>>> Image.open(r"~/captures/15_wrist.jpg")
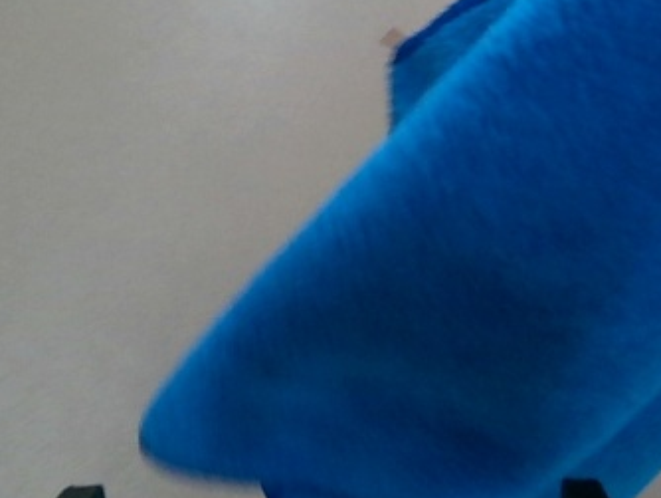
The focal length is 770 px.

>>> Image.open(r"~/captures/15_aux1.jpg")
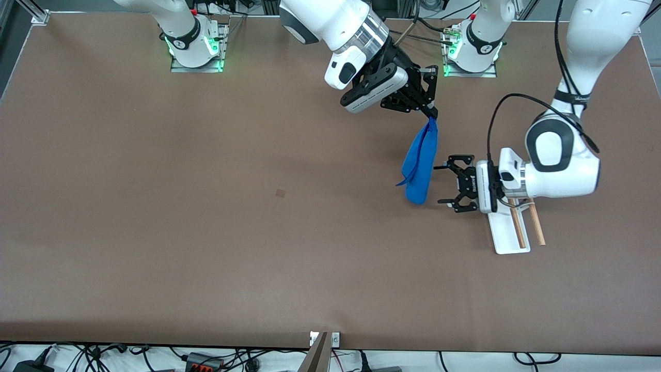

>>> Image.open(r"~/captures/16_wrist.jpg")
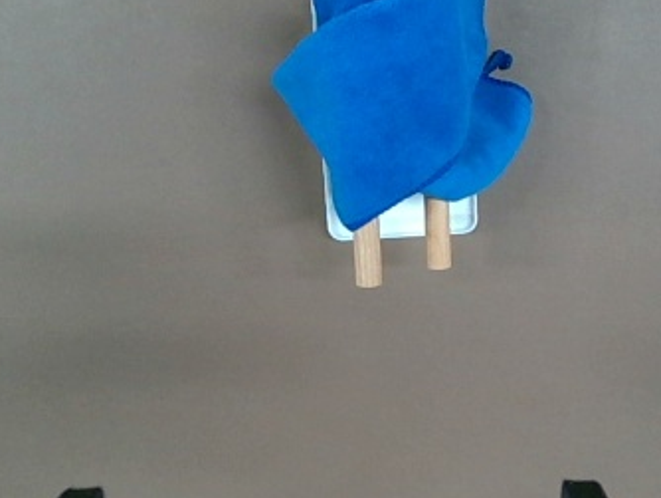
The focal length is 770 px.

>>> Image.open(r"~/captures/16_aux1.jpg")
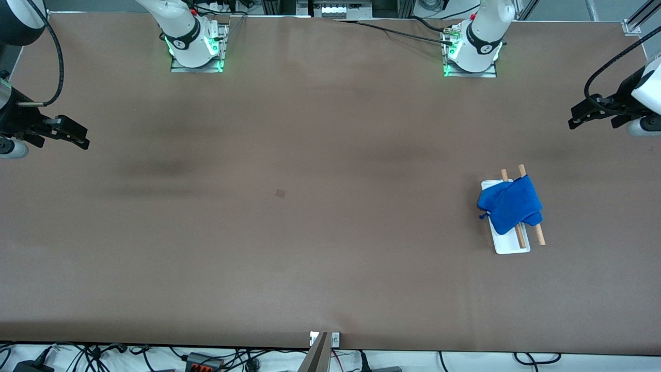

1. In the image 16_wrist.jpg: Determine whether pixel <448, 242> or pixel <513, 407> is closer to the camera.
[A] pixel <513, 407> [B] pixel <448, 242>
[B]
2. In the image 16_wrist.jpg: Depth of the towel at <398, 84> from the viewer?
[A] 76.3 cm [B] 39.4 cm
[B]
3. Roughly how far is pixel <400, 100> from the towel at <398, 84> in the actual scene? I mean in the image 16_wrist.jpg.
0.8 cm
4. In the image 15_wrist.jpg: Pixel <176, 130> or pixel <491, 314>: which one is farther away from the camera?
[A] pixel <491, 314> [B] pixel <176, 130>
[B]
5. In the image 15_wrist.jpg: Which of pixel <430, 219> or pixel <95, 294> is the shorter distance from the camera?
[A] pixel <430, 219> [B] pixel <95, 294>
[A]
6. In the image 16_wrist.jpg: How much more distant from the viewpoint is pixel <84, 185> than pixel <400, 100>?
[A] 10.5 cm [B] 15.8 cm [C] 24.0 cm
[B]
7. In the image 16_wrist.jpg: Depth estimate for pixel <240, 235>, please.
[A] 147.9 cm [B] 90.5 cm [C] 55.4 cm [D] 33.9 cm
[C]
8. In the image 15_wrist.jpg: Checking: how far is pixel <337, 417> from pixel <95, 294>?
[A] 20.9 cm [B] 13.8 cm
[A]
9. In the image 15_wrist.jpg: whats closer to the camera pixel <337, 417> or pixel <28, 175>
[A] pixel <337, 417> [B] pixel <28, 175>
[A]
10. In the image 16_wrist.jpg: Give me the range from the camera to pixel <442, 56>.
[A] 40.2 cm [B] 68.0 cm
[A]
